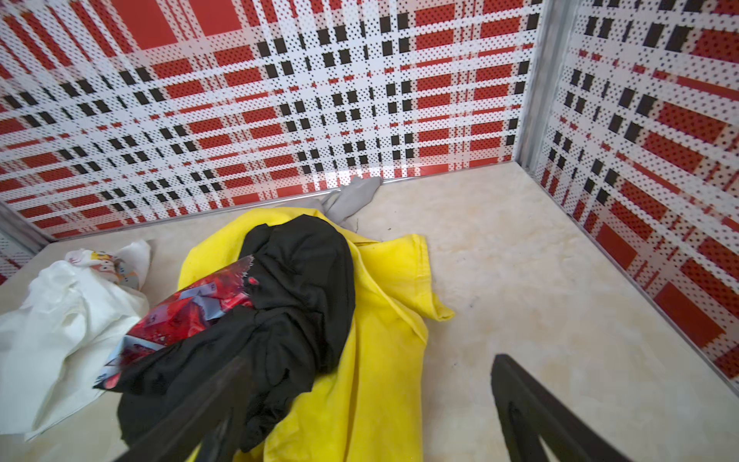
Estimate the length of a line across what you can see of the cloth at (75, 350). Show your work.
True size ≈ 22.0 cm
Edges: (75, 251), (75, 412)
Apparent size = 412 - 251 = 161 px
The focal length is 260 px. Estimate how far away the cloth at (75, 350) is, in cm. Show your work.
Distance from the camera = focal length · true size / apparent size = 260 · 22.0 / 161 = 35.5 cm
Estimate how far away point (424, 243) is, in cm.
41.9
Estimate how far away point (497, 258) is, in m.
0.39
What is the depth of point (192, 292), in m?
0.29
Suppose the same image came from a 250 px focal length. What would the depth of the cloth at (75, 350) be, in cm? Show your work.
Distance from the camera = focal length · true size / apparent size = 250 · 22.0 / 161 = 34.2 cm
